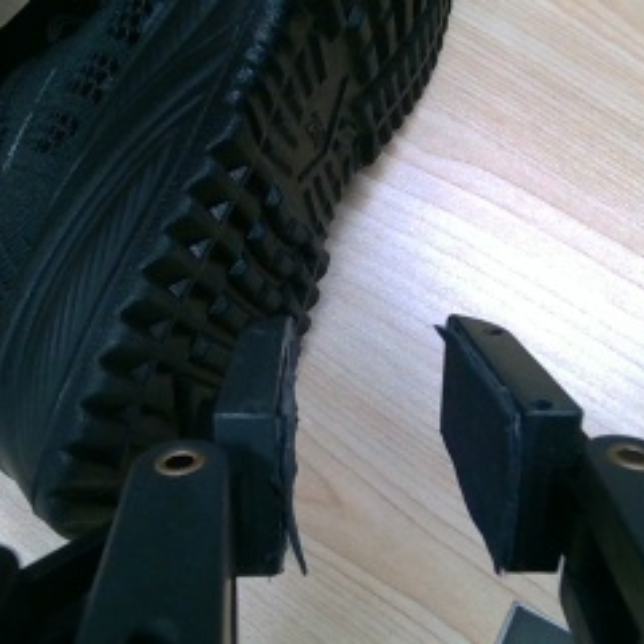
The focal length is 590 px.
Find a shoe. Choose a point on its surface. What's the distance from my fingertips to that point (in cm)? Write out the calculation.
Where the fingertips would meet: pixel (367, 355), depth ~ 11.2 cm
Shoe: pixel (122, 234), depth ~ 11.6 cm
Ahead = object depth - fingertip depth = 11.6 - 11.2 = 0.4 cm
Right of the fingertips ~ -4.8 cm
Down from the fingertips ~ -2.4 cm
Straight-line distance = sqrt(ahead**2 + right**2 + down**2) = sqrt(0.4**2 + (-4.8)**2 + (-2.4)**2) = 5.4 cm
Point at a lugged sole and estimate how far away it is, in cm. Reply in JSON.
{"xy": [221, 269], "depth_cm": 13.3}
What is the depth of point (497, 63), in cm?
22.9
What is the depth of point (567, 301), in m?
0.202
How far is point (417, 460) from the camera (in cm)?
18.5
